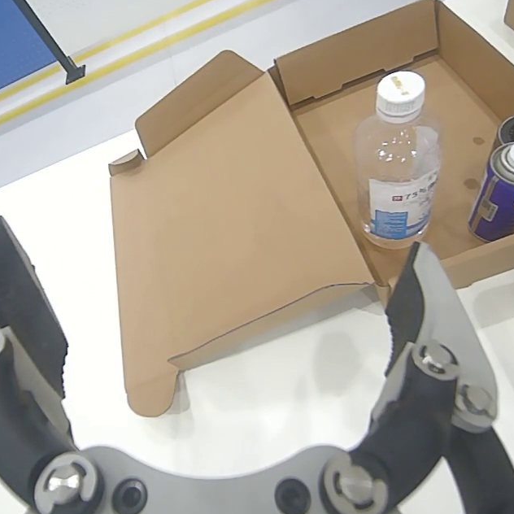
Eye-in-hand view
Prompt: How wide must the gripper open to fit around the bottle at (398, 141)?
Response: I'd say 0.060 meters.

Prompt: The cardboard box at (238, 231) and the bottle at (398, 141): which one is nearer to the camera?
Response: The bottle is the nearer one.

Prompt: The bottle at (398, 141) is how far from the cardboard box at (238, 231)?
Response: Approximately 0.182 meters.

